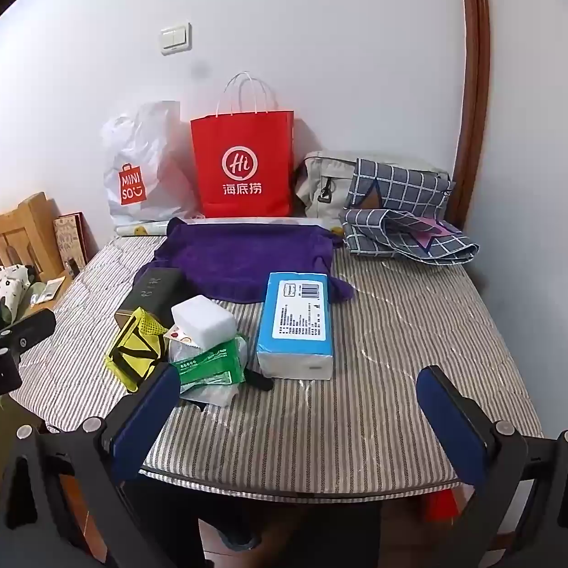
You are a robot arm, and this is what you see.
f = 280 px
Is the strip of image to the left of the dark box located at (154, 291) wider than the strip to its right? No.
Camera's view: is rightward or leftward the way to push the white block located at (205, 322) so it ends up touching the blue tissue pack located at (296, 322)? Rightward.
